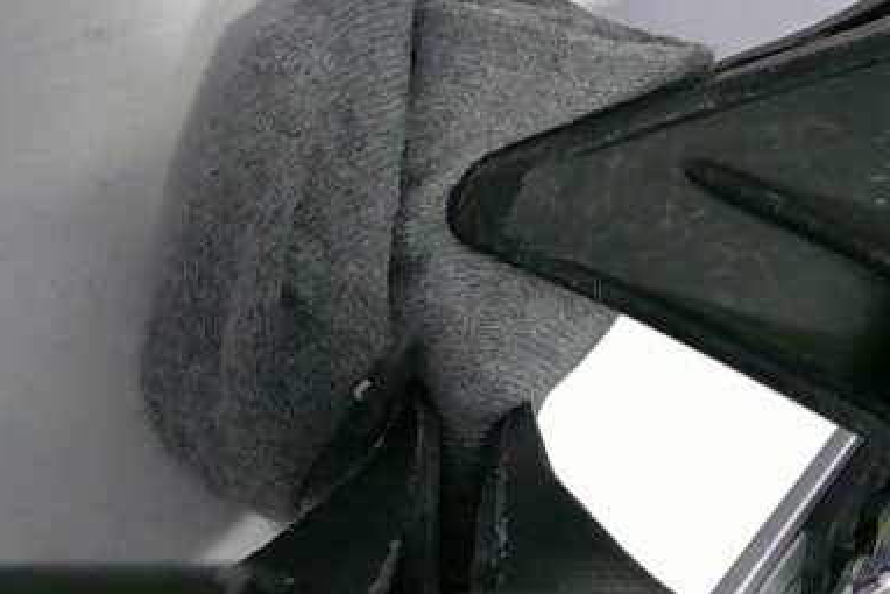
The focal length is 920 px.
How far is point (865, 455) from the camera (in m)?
0.41
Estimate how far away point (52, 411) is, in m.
0.12
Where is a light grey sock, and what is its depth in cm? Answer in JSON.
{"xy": [318, 262], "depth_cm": 12.9}
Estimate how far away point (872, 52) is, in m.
0.12
